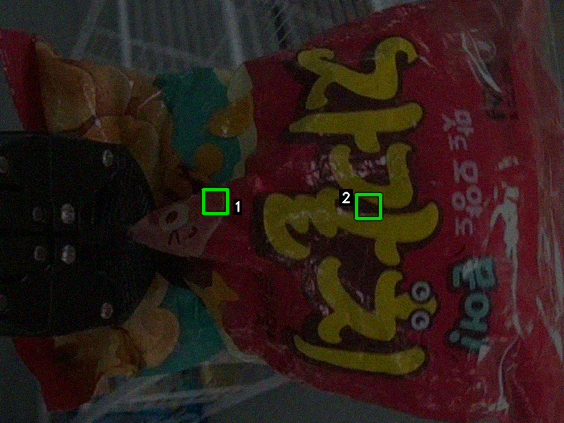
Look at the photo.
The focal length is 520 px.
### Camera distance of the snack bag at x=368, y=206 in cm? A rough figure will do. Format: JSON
{"answer_cm": 15}

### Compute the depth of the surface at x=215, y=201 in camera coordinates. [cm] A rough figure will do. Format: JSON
{"answer_cm": 16}

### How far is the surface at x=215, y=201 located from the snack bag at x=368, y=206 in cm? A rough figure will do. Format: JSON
{"answer_cm": 5}

